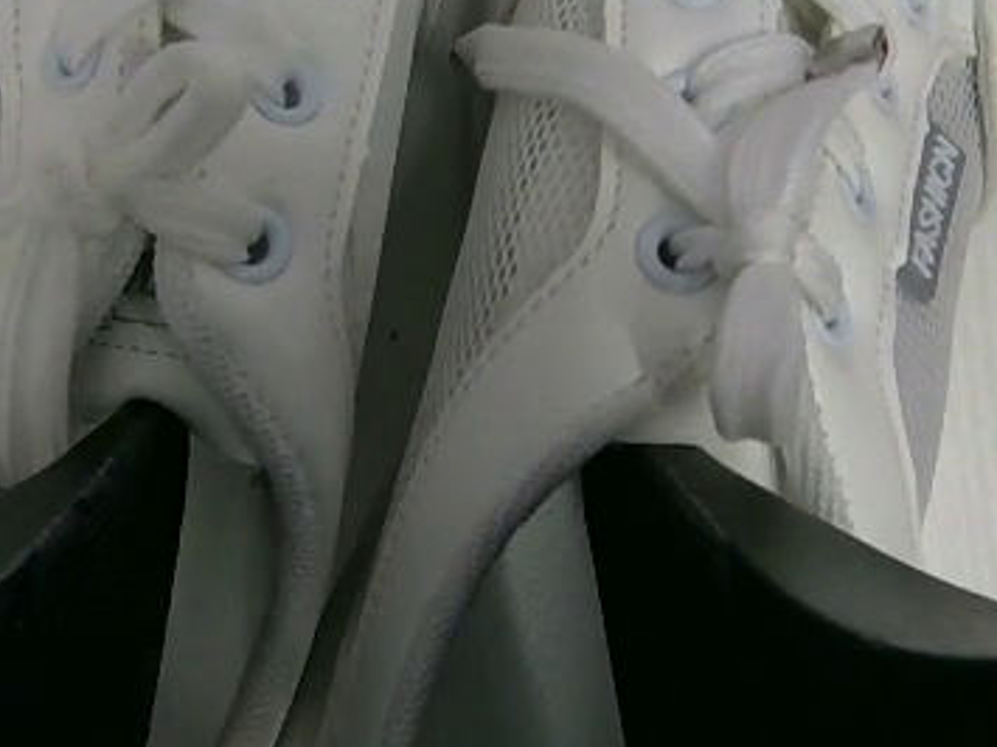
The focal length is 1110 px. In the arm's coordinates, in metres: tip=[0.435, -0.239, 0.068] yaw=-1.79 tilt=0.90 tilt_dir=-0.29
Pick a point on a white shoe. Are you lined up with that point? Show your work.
White shoe: at (751, 60)
Where the gripper would land if it went straight down: (382, 419)
Gap right in the image ~ 0.042 m
Gap up in the image ~ 0.045 m
Image right, in the arm's axes = (cos(yaw), sin(yaw)) = (cos(-1.79), sin(-1.79)) = (-0.217, -0.976)
Image up, in the arm's axes = (-sin(yaw), cos(yaw)) = (0.976, -0.217)
Move = gap right * image right + gap up * image up = 0.042 * (-0.217, -0.976) + 0.045 * (0.976, -0.217) = (0.035, -0.051) m
Target = tip + move = (0.435, -0.239) + (0.035, -0.051) = (0.470, -0.290) m
Length of the move = sqrt(0.035**2 + (-0.051)**2) = 0.062 m
Lined up (within 0.02 m)? 0.062 >= 0.02, so no
